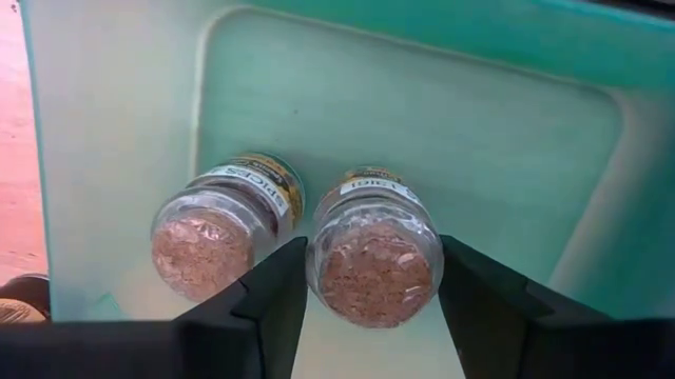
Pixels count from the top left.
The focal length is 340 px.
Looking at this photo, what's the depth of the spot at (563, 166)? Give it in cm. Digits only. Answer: 13.5
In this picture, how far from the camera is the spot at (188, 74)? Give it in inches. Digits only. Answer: 5.4
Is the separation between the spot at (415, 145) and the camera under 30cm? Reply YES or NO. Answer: YES
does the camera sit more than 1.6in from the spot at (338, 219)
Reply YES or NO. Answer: YES
